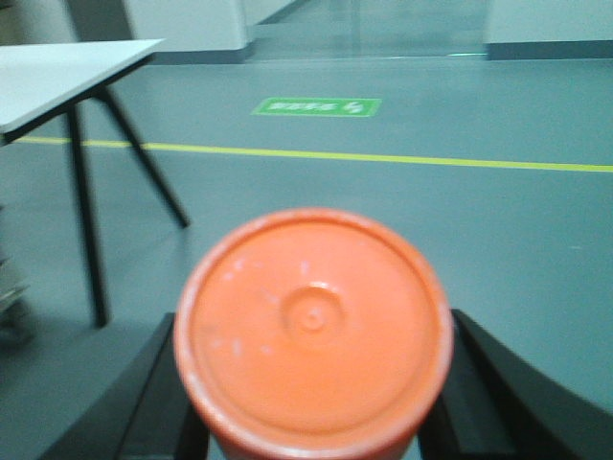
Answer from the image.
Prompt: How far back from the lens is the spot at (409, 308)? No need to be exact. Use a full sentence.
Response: The depth of the spot at (409, 308) is 9 cm.

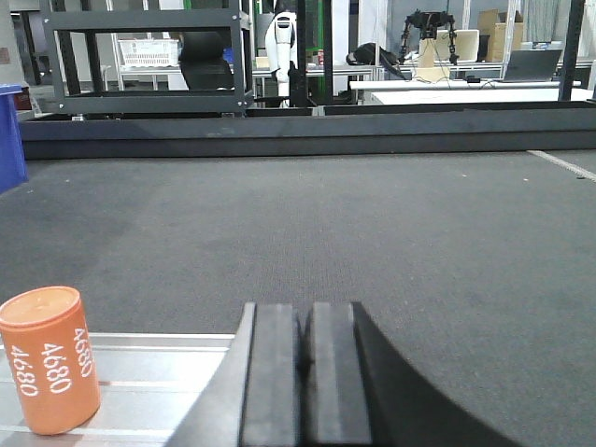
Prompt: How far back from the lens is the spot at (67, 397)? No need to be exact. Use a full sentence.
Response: The depth of the spot at (67, 397) is 29 cm.

